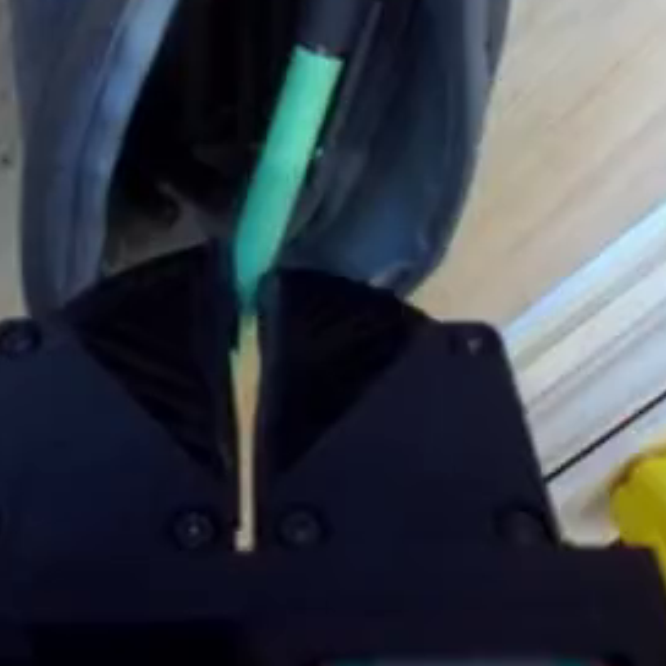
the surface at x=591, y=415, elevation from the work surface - 4.3 cm
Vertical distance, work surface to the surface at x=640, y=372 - 4.1 cm
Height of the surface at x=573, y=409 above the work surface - 3.9 cm
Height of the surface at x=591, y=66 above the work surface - 0.0 cm
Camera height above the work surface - 24.2 cm
